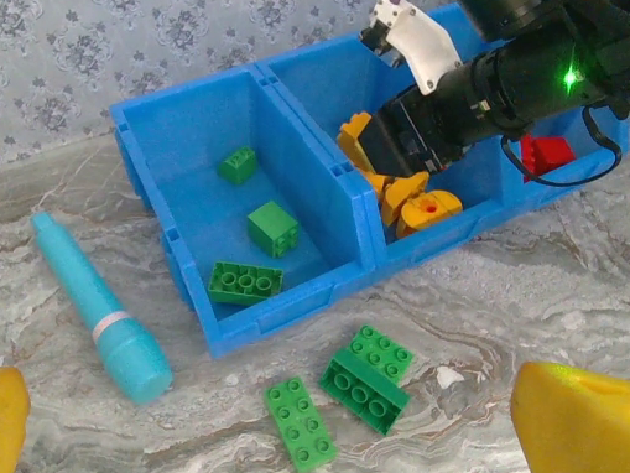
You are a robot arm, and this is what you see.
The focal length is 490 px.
Question: To tow the green brick located at x=310, y=445 farther from the teal tube, which way should the robot drag it, left or right?
Answer: right

Question: Seen from the camera, which direction should I sweep my arm to get from the green brick located at x=310, y=445 over to the teal tube: right or left?
Answer: left

